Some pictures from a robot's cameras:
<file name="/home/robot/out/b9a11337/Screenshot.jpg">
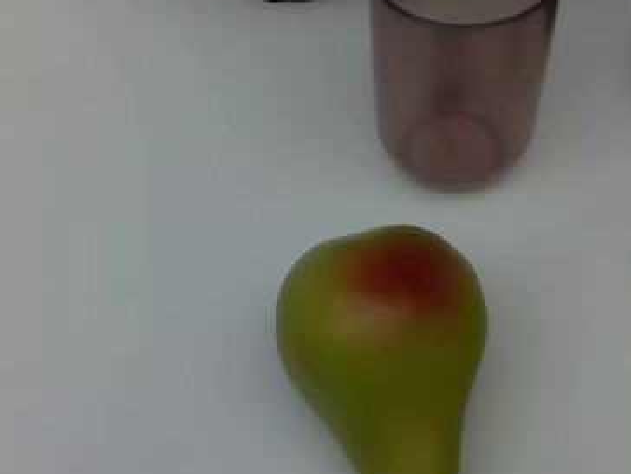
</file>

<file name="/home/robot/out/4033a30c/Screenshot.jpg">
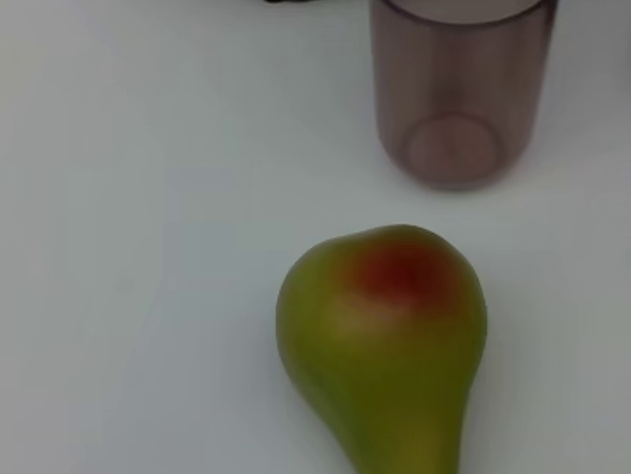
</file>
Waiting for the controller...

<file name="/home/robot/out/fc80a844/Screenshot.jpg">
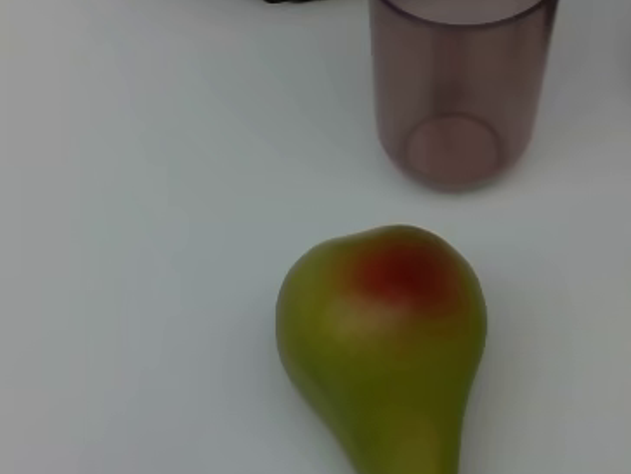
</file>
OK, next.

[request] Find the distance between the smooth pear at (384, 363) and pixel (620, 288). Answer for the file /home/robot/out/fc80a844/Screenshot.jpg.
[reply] approximately 122mm
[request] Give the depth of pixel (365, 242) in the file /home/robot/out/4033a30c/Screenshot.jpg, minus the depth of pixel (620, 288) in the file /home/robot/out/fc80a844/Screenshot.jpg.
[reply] -55mm
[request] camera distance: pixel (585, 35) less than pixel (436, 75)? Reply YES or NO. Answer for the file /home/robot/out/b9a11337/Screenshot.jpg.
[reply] NO
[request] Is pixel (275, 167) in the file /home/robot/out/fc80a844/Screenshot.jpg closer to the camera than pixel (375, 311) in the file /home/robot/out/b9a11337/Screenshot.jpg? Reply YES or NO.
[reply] NO
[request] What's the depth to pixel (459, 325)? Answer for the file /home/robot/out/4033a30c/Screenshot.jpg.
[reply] approximately 340mm
